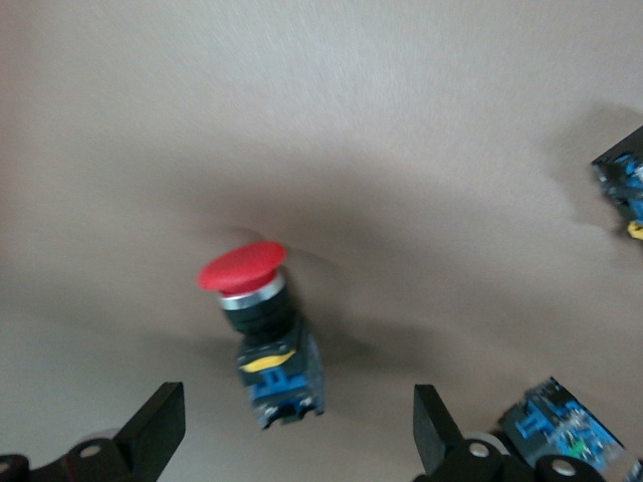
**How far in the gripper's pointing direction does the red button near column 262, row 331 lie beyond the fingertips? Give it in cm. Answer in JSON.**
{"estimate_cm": 0.9}

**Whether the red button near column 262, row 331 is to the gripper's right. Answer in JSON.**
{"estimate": false}

